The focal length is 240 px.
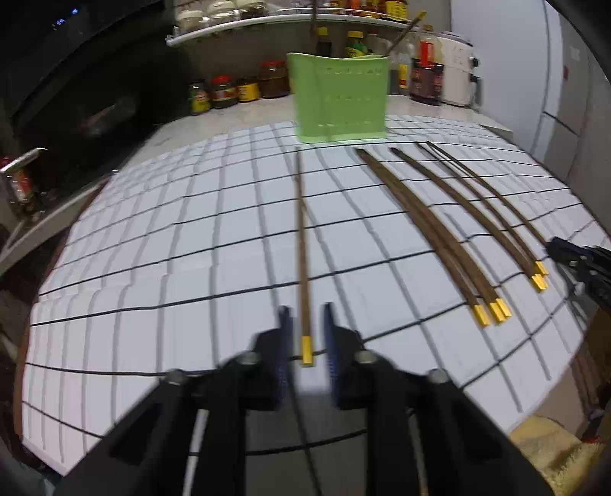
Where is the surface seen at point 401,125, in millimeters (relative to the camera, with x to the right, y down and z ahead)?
(182, -250, 368)

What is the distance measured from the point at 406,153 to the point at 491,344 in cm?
25.5

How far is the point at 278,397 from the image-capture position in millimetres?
64

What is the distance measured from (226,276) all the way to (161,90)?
2.720 feet

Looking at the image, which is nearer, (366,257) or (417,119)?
(366,257)

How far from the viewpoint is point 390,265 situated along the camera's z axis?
0.152 meters

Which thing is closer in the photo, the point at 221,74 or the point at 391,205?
the point at 391,205

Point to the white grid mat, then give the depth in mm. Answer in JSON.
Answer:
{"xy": [152, 289], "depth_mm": 149}

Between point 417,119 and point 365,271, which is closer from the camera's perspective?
point 365,271

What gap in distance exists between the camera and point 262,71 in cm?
56.6

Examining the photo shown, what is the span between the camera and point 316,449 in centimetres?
8.3

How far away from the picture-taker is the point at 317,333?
125 mm

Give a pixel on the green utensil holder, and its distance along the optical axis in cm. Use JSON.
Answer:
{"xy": [340, 101], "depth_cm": 26.7}

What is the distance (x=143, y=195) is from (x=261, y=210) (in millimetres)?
187

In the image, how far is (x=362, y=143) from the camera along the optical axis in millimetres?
294

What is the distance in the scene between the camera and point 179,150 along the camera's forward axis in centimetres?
36.1

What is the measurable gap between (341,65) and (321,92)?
0.159 ft

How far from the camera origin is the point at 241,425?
4.9 cm

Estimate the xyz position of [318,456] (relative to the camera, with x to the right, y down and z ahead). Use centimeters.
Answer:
(0.6, 9.3, 8.0)
